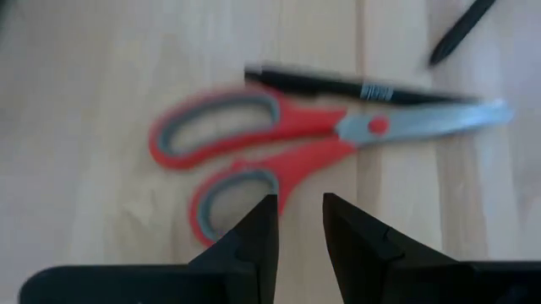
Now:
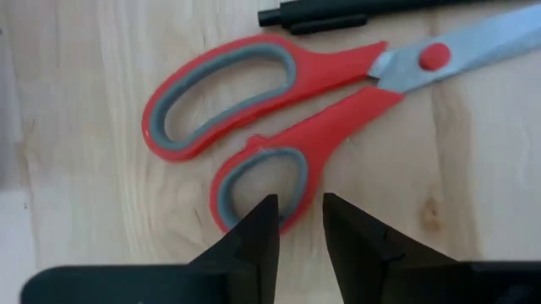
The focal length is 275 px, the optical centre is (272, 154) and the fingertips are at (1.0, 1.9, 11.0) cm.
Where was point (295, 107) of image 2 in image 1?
[271, 145]
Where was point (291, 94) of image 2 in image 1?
[274, 131]
